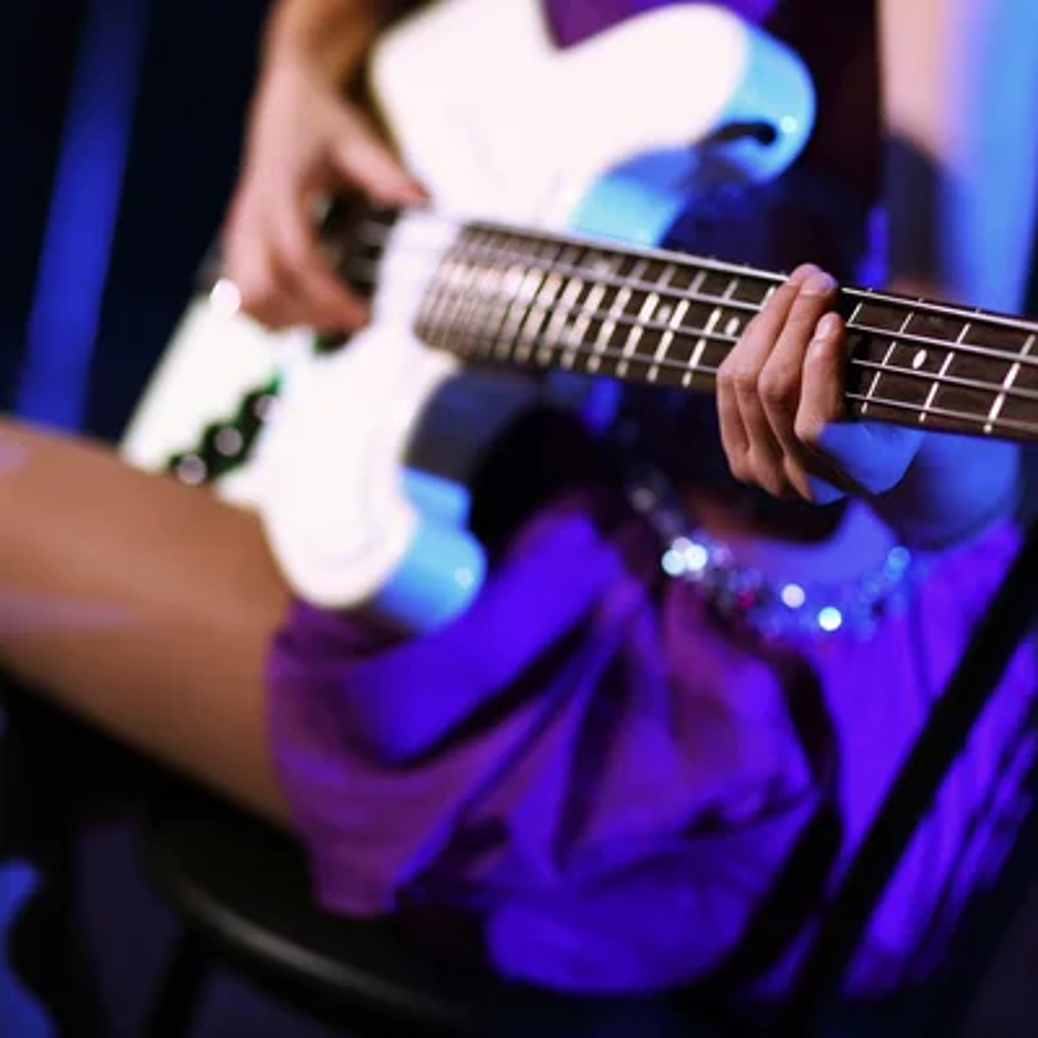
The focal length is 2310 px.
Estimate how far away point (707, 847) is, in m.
1.54
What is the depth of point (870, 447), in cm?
130.5
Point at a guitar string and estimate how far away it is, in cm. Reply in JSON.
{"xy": [1023, 429], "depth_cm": 119.3}
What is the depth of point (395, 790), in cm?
157.8
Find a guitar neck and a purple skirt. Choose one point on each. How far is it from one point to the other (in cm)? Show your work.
Guitar neck: at (717, 310), depth ≈ 136.6 cm
Purple skirt: at (629, 764), depth ≈ 154.6 cm
Difference in the image plane ≈ 29.5 cm
Depth difference = 154.6 - 136.6 = 18.0 cm
Total distance = sqrt(difference in the image plane^2 + depth difference^2) = sqrt(29.5^2 + 18.0^2) = 34.6 cm
